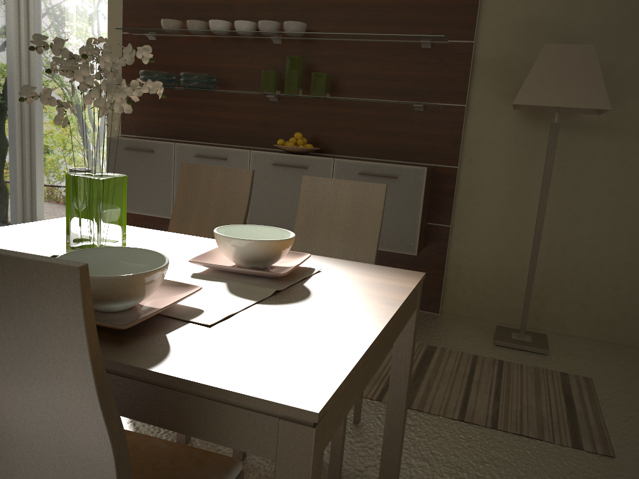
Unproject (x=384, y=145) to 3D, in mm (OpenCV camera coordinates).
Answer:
(457, -658, 3877)

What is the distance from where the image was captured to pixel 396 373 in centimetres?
176

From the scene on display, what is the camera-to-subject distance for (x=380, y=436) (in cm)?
226

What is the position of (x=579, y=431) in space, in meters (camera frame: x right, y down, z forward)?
(1.14, 0.84, 2.43)

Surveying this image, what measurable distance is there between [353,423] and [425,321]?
60.5 inches

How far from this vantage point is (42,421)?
2.62 feet

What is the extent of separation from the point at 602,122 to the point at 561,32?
61 cm

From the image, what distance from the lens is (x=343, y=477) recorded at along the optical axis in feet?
6.47

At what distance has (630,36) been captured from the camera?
3318 millimetres

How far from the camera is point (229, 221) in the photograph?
236 cm

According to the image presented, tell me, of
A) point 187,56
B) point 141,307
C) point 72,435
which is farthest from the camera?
point 187,56

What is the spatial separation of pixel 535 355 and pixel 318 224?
183 centimetres

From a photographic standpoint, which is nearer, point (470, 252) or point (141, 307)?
point (141, 307)

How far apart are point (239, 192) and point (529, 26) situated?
2310mm

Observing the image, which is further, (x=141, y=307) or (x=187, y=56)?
(x=187, y=56)

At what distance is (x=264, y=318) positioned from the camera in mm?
1208

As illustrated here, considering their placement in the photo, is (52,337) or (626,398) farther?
(626,398)

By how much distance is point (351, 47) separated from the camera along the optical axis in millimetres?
3851

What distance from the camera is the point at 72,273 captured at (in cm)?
67

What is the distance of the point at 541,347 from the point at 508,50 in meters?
1.88

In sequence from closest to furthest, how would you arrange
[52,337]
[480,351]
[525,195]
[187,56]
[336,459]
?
[52,337], [336,459], [480,351], [525,195], [187,56]

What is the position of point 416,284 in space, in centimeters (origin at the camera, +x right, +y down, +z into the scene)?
(28, 13, 159)

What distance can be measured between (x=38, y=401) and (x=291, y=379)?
38 centimetres
